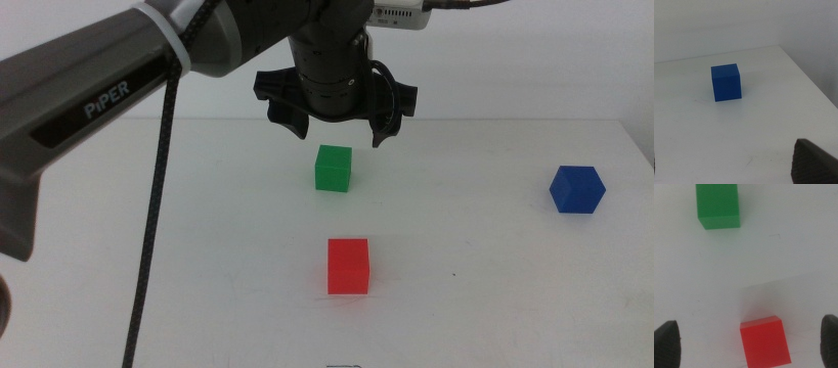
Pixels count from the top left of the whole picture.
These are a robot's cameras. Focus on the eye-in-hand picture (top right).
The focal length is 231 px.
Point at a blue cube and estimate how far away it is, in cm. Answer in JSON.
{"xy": [726, 82], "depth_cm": 41.4}
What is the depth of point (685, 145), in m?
0.346
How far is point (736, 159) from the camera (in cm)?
31.1
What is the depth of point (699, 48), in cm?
63.2
